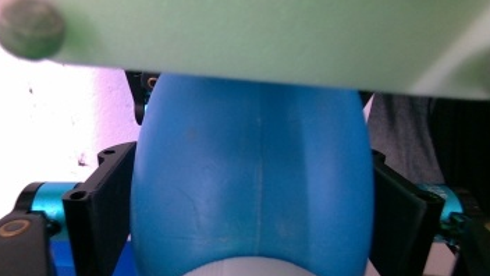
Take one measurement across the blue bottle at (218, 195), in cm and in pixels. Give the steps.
Real size ~ 5.1 cm
Opposite edges: (132, 195), (372, 195)
Apparent size = 372 - 132 = 240 px
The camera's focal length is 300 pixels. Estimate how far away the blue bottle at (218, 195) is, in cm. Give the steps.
Depth = focal length * real size / apparent size = 300 * 5.1 / 240 = 6.4 cm
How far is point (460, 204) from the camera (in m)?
0.077
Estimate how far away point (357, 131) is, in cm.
6.4
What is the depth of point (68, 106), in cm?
26.2
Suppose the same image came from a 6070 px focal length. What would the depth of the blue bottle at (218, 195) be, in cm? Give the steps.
Depth = focal length * real size / apparent size = 6070 * 5.1 / 240 = 129.0 cm
